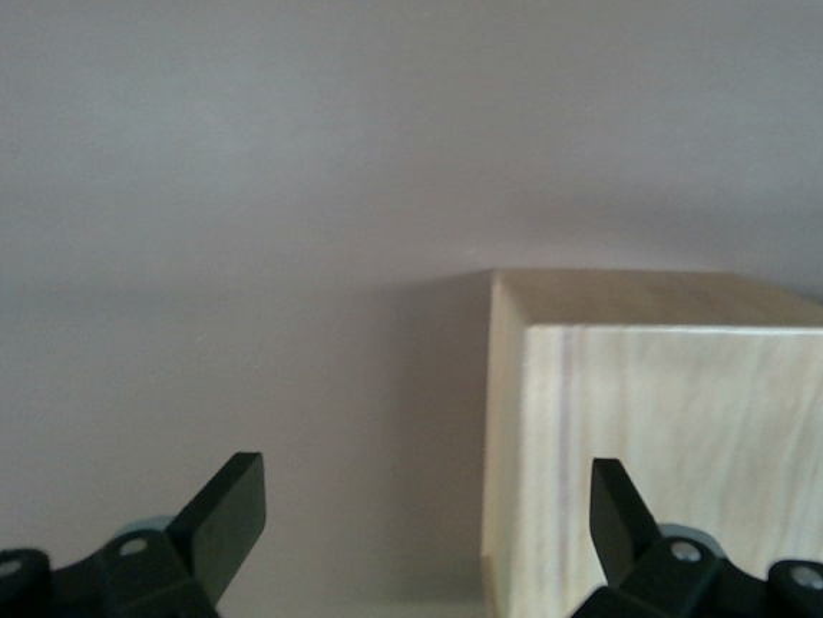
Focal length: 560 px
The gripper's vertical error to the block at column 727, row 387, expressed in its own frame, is 3.5 cm down.
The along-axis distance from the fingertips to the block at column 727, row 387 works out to 23.1 cm.
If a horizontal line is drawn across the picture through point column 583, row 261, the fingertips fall below it.
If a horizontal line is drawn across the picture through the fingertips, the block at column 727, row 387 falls above it.
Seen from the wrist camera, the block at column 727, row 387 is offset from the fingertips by 20.0 cm right.
